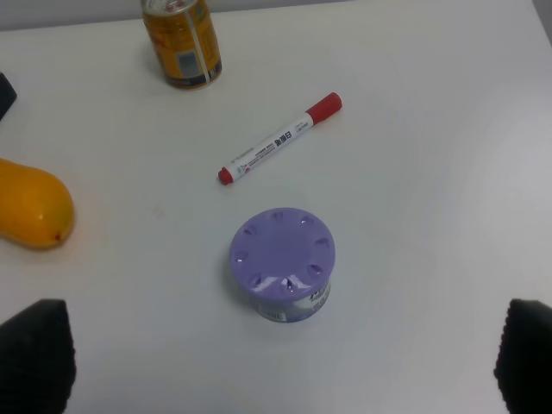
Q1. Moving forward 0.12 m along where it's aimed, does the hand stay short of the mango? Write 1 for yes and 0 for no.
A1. 1

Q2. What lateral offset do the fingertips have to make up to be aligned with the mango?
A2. left: 0.192 m

